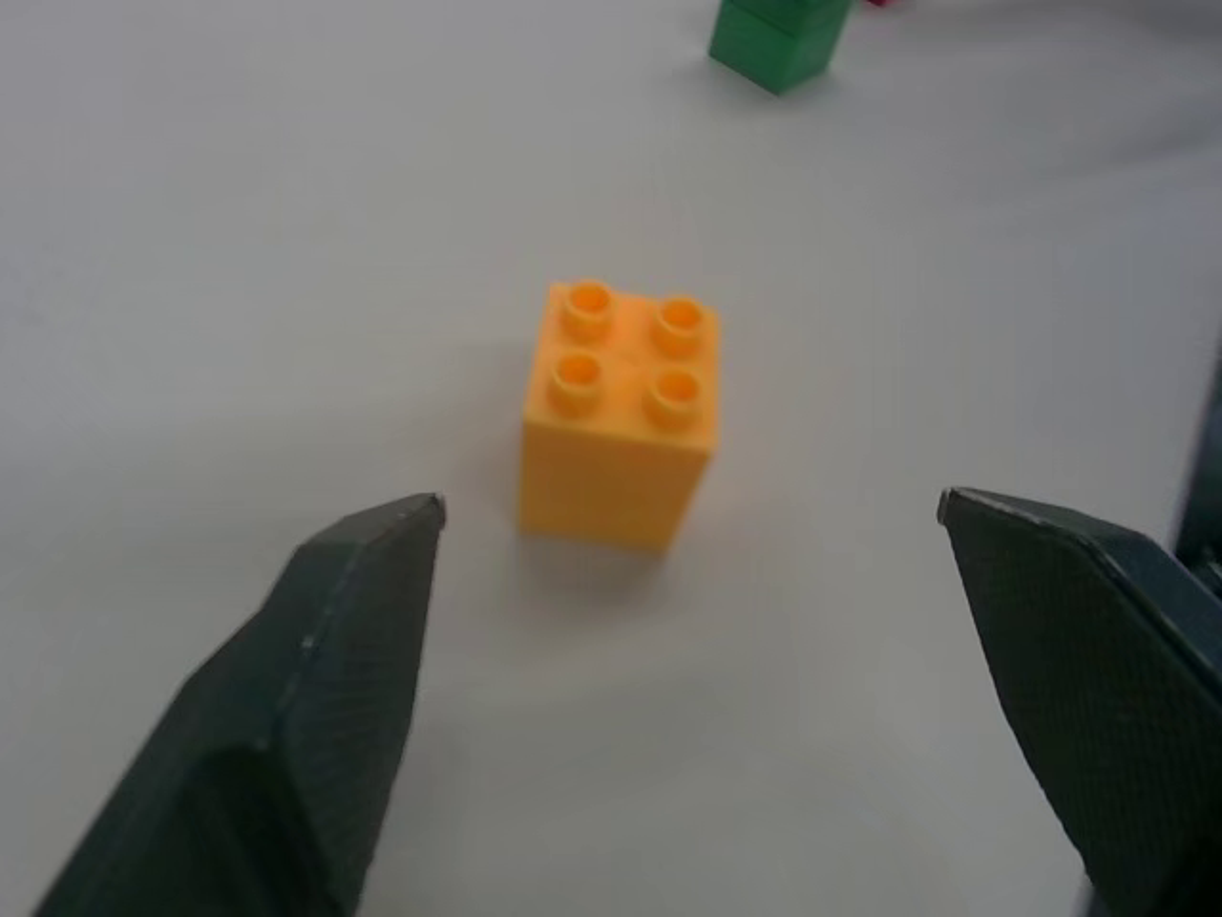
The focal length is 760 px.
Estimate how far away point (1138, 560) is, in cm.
6.9
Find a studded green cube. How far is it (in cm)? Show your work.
Position in the image: (778, 42)
Edges: (711, 46), (835, 46)
Size in pixels = 835 - 711 = 124 px
Physical size ~ 4.0 cm
Distance = focal length * physical size / size in pixels = 760 * 4.0 / 124 = 24.5 cm
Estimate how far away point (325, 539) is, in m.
0.076
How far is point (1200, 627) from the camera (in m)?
0.062
